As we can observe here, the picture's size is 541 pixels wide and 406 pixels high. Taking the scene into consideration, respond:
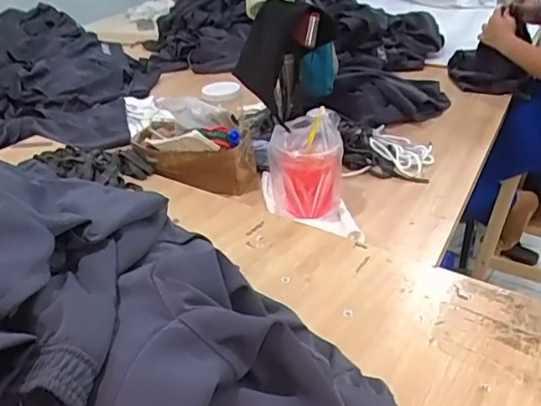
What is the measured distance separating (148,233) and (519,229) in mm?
1422

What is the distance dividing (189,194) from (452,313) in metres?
0.490

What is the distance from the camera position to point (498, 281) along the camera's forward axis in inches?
70.52

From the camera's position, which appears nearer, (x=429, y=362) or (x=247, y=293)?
(x=247, y=293)

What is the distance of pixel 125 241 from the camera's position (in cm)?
47.7

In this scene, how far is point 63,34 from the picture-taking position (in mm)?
1586

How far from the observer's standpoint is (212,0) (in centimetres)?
179.1

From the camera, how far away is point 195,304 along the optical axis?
39.6cm

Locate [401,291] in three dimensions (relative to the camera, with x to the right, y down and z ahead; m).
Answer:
(0.172, 0.117, 0.707)

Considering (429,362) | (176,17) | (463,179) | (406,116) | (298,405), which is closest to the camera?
(298,405)

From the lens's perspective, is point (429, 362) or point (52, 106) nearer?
point (429, 362)

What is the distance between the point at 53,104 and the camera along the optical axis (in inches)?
53.52

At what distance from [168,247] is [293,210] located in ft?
1.518

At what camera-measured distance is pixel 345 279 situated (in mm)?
740

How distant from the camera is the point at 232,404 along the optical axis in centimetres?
35.6

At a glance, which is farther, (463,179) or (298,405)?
(463,179)

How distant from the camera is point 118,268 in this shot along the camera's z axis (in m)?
0.444

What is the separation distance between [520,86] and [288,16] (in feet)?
2.400

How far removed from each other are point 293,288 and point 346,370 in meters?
0.223

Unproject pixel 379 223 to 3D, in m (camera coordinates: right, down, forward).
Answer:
(0.187, 0.035, 0.919)

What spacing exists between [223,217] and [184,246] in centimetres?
34.5

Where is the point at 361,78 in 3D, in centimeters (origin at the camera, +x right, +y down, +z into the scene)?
(22.3, -30.4, 130.6)

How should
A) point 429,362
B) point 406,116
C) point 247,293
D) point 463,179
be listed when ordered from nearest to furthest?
point 247,293 < point 429,362 < point 463,179 < point 406,116
